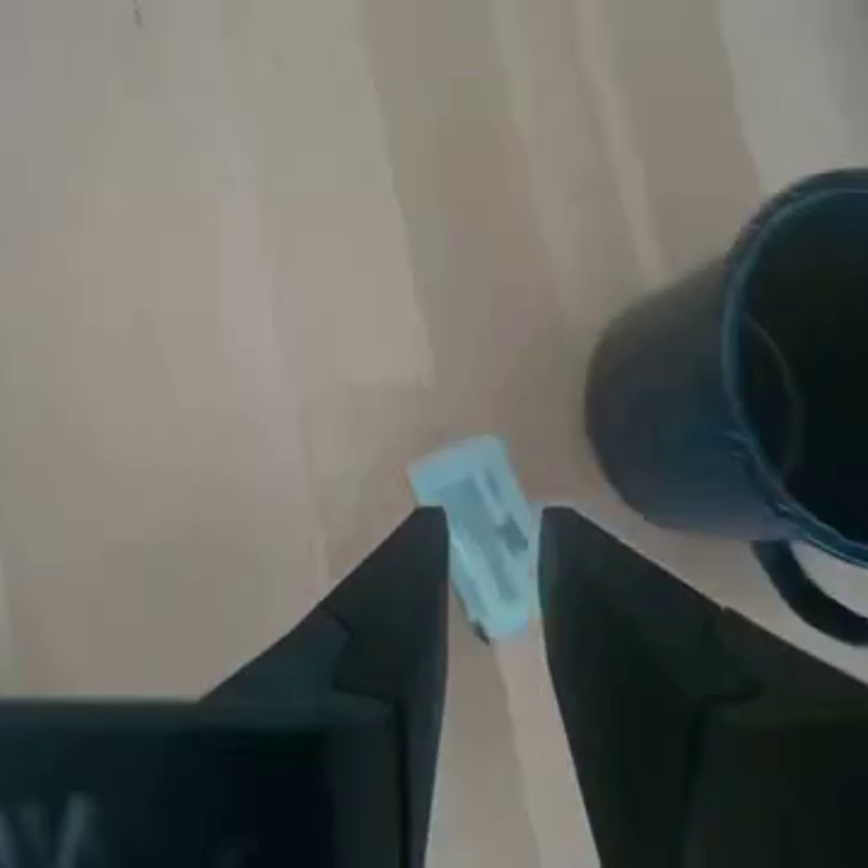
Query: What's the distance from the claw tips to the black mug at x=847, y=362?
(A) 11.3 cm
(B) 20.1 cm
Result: B
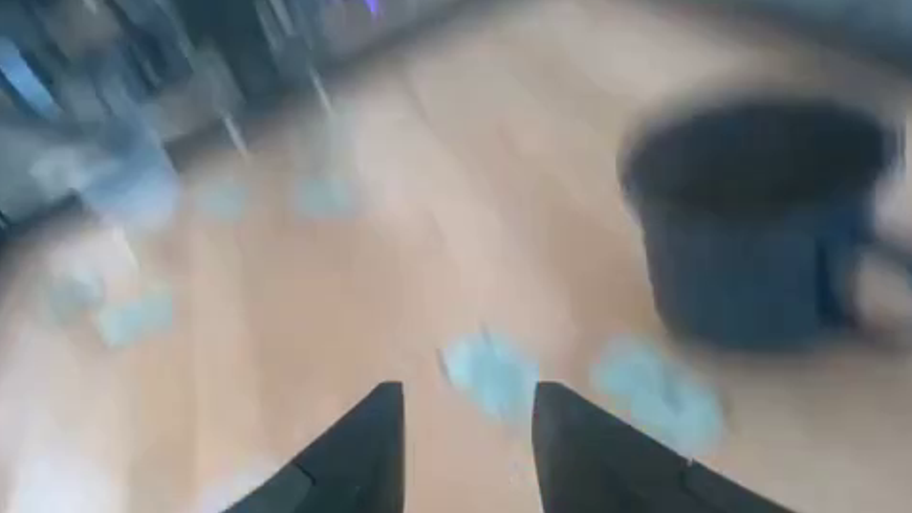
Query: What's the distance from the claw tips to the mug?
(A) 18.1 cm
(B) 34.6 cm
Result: A
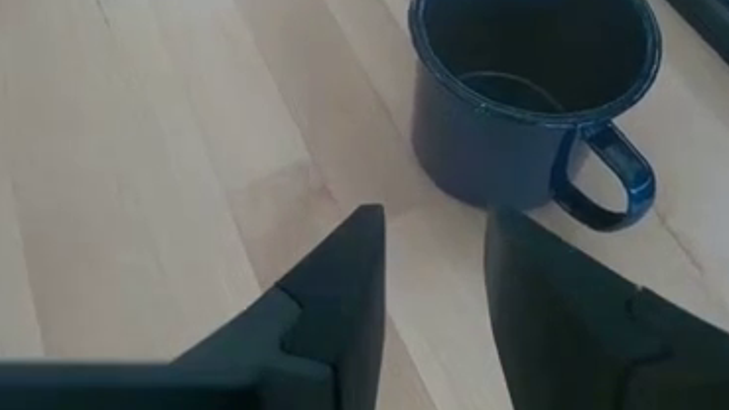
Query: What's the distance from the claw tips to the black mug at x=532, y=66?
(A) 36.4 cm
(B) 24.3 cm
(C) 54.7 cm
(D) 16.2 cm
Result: B
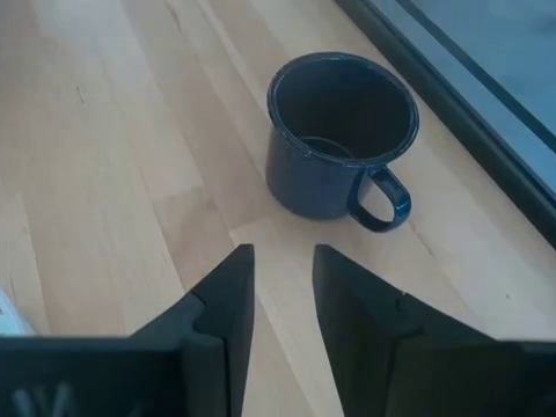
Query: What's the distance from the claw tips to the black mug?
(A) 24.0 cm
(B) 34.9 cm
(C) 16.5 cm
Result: A
